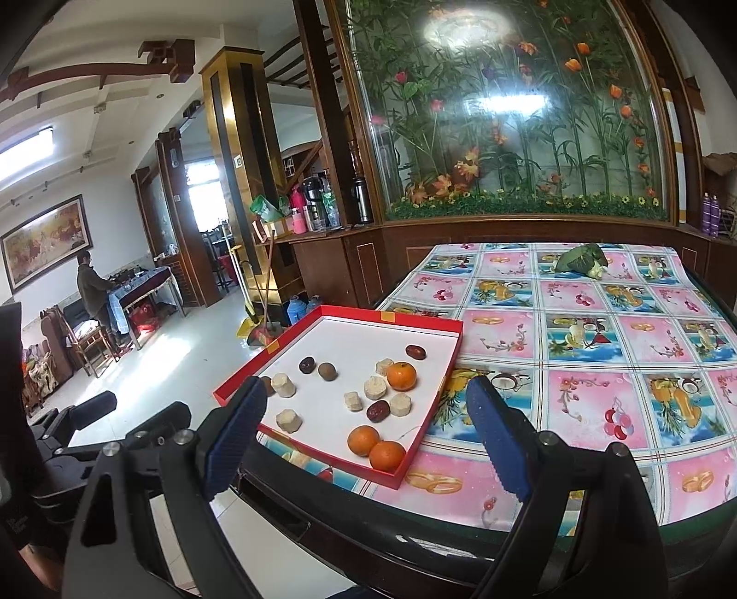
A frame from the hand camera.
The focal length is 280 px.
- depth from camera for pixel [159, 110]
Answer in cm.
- around 214.6 centimeters
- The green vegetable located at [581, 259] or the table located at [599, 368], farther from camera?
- the green vegetable
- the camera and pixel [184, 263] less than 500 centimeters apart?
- yes
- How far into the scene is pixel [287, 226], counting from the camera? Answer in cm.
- around 198.9 centimeters
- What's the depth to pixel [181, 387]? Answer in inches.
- around 68.6 inches
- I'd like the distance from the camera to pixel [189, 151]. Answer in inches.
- around 124.3 inches
